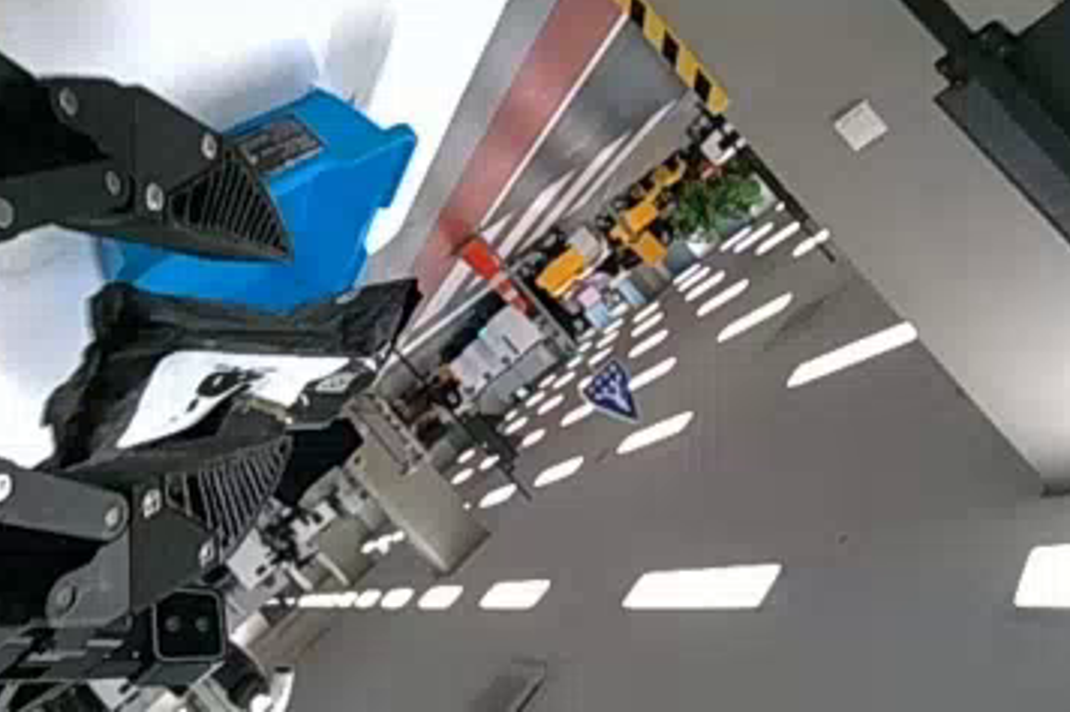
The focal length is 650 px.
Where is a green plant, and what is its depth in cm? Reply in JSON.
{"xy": [713, 202], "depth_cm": 1027.5}
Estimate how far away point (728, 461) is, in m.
4.646
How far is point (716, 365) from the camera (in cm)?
650.8
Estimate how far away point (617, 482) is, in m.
5.686
